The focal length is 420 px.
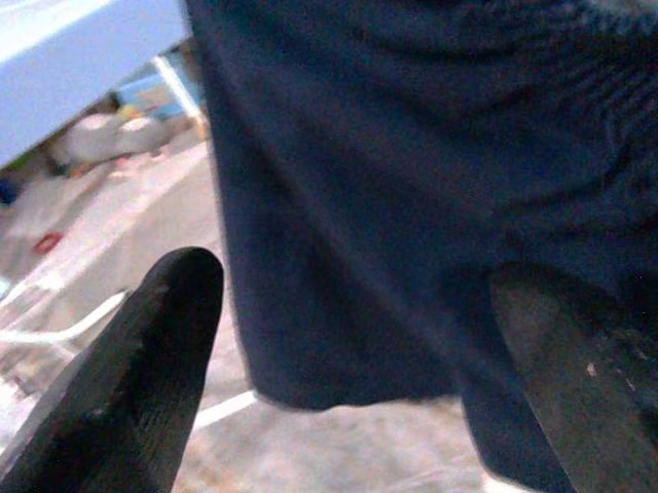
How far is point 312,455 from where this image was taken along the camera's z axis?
0.774m

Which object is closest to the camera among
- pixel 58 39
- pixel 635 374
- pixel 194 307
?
pixel 635 374

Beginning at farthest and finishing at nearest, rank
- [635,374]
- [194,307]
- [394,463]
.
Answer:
[394,463] → [194,307] → [635,374]

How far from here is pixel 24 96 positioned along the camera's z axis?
0.817 ft

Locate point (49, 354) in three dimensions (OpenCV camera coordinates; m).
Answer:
(-0.665, 0.256, 0.979)

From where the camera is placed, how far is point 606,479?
0.066 metres

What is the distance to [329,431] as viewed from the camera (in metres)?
0.792

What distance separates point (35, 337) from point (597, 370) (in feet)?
3.470

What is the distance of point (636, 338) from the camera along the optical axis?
6.2 cm

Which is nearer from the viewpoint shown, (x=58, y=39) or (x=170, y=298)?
(x=170, y=298)

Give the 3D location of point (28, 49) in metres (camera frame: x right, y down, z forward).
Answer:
(-0.181, -0.117, 0.249)

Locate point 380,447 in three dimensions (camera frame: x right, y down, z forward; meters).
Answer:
(0.089, 0.368, 0.761)

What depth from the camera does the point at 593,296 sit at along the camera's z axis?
2.89 inches

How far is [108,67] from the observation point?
11.20 inches

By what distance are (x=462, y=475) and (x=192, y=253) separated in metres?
0.776

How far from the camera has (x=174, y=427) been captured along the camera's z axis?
71mm

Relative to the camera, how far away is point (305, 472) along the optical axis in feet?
2.489

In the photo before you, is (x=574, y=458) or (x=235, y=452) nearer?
(x=574, y=458)

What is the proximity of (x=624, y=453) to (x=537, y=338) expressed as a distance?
0.078ft

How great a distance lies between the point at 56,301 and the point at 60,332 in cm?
11.0

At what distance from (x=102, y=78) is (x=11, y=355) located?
3.329ft

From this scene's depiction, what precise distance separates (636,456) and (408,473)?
2.519 ft

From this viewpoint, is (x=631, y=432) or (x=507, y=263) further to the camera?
(x=507, y=263)
